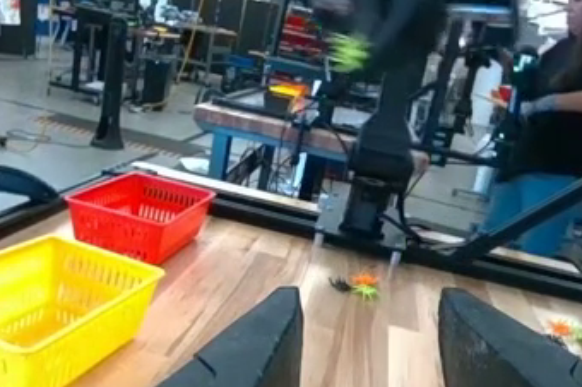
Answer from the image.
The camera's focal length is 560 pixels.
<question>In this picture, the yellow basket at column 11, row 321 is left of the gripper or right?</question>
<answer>left</answer>
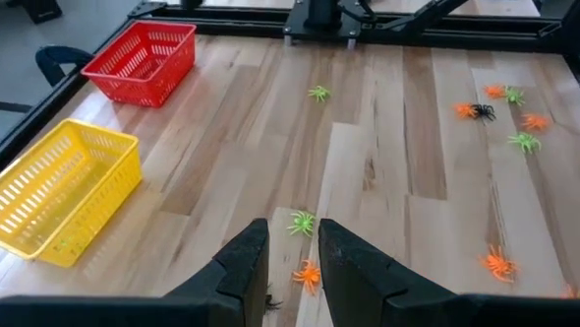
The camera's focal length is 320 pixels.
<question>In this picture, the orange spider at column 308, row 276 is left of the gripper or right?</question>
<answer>right</answer>
